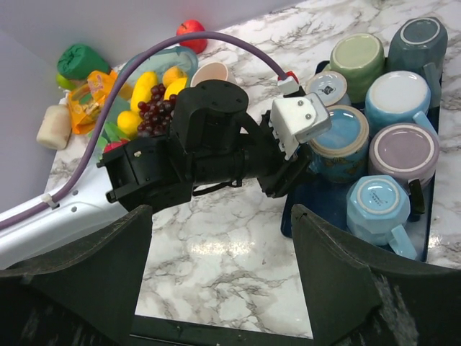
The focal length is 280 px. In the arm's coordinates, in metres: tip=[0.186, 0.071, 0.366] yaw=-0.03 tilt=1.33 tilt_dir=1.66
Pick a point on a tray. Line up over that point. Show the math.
Tray: pixel (322, 196)
Going straight down, the gripper lands at: (323, 272)
Gap right in the image ≈ 0.015 m
Gap up in the image ≈ 0.124 m
Image right, in the arm's axes = (cos(yaw), sin(yaw)) = (cos(-0.03), sin(-0.03)) = (1.000, -0.030)
Image up, in the arm's axes = (-sin(yaw), cos(yaw)) = (0.030, 1.000)
Move = gap right × image right + gap up × image up = 0.015 × (1.000, -0.030) + 0.124 × (0.030, 1.000) = (0.019, 0.124) m
New position = tip + move = (0.186, 0.071) + (0.019, 0.124) = (0.205, 0.195) m
Length of the move = √(0.019² + 0.124²) = 0.125 m
Lined up to begin with (within 0.02 m)? 0.125 ≥ 0.02, so no
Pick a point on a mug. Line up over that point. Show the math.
Mug: pixel (340, 149)
Going straight down, the gripper lands at: (323, 272)
Gap right in the image ≈ 0.060 m
Gap up in the image ≈ 0.147 m
Image right, in the arm's axes = (cos(yaw), sin(yaw)) = (cos(-0.03), sin(-0.03)) = (1.000, -0.030)
Image up, in the arm's axes = (-sin(yaw), cos(yaw)) = (0.030, 1.000)
Move = gap right × image right + gap up × image up = 0.060 × (1.000, -0.030) + 0.147 × (0.030, 1.000) = (0.064, 0.145) m
New position = tip + move = (0.186, 0.071) + (0.064, 0.145) = (0.250, 0.216) m
Length of the move = √(0.064² + 0.145²) = 0.158 m
Lined up to begin with (within 0.02 m)? 0.158 ≥ 0.02, so no
